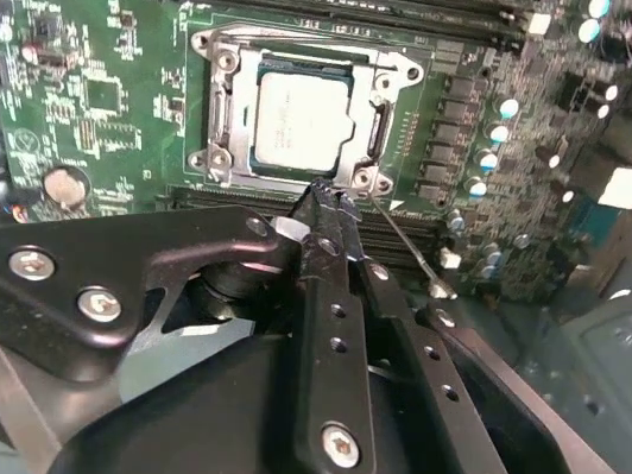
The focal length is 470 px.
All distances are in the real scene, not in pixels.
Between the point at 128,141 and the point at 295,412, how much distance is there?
19.7 cm

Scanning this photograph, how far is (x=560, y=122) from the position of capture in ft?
0.738

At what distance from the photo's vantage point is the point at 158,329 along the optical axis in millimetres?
94

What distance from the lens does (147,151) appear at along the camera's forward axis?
0.228 metres

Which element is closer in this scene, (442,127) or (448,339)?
(448,339)

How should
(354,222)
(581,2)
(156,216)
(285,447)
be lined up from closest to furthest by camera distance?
(285,447)
(156,216)
(354,222)
(581,2)

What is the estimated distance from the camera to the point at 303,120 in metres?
0.214

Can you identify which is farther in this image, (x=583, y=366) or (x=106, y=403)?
(x=583, y=366)

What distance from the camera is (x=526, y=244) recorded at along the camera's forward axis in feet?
0.849

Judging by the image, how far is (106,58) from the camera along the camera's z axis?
20.5 cm

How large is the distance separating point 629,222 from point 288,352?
0.214m

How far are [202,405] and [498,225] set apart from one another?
223mm

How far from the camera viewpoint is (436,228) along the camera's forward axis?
0.821 feet

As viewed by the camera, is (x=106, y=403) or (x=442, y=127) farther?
(x=442, y=127)

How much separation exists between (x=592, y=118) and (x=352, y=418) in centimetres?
21.6

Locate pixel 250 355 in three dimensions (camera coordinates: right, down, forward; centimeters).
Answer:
(-1.1, 2.0, 7.9)

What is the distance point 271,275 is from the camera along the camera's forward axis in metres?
0.110

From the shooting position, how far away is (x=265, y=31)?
20.0cm

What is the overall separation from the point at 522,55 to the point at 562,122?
0.167 ft

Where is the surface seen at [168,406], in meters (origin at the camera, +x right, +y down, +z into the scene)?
(-0.020, 0.023, 0.063)

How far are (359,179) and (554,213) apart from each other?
0.348 feet

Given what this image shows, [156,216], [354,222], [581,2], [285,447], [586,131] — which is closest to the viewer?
[285,447]

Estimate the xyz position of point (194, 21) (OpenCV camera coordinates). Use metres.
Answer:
(-0.052, -0.092, 0.198)
